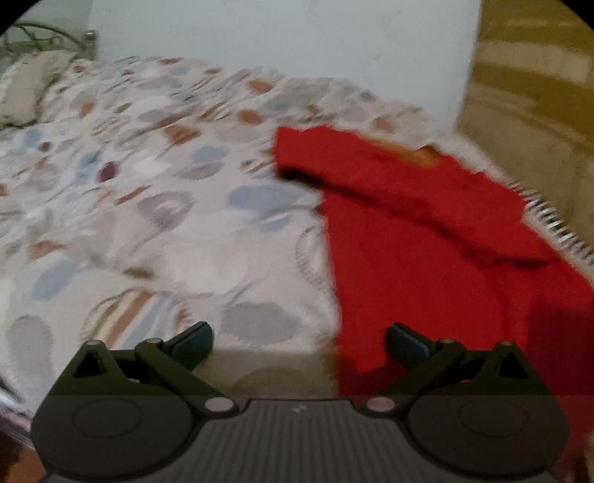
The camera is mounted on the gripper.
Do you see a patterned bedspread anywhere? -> yes
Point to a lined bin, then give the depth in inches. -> not visible
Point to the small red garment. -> column 427, row 238
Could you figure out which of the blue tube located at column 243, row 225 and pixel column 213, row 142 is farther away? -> not found
